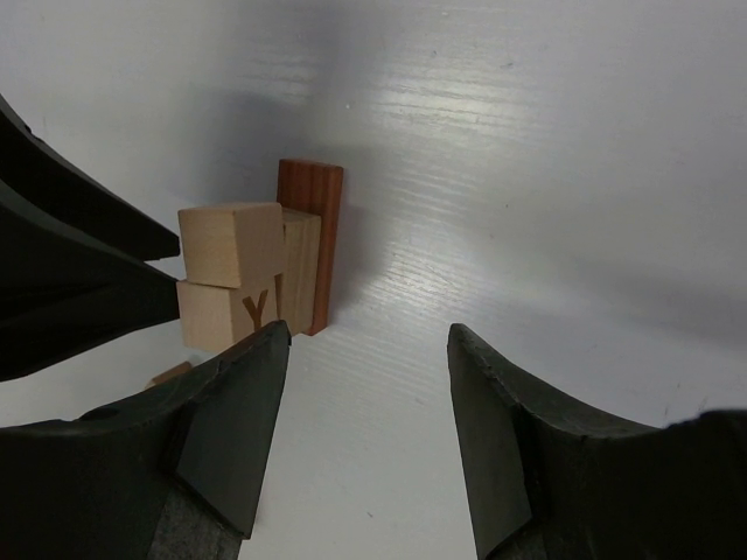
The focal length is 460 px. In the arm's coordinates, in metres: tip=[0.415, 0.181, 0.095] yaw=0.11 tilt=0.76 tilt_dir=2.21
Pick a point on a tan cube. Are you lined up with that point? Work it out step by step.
Tan cube: at (231, 242)
Where the gripper would land if it went straight down: (447, 280)
Offset right in the picture ≈ -0.061 m
Offset up in the picture ≈ 0.026 m
Picture right, in the arm's axes = (cos(yaw), sin(yaw)) = (cos(0.11), sin(0.11)) = (0.994, 0.110)
Picture up, in the arm's axes = (-sin(yaw), cos(yaw)) = (-0.110, 0.994)
Move = offset right × picture right + offset up × picture up = -0.061 × (0.994, 0.110) + 0.026 × (-0.110, 0.994) = (-0.063, 0.019) m
Target = tip + move = (0.415, 0.181) + (-0.063, 0.019) = (0.352, 0.200) m
Distance to move = √((-0.063)² + 0.019²) = 0.066 m
Lined up (within 0.02 m)? 0.066 ≥ 0.02, so no
